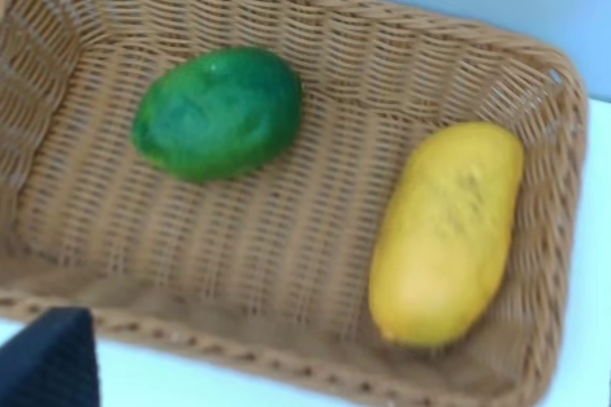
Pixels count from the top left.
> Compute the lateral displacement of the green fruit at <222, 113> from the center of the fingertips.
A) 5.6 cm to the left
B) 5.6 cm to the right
A
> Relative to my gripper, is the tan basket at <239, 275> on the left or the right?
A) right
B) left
B
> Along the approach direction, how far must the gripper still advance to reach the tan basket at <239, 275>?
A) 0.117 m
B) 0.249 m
B
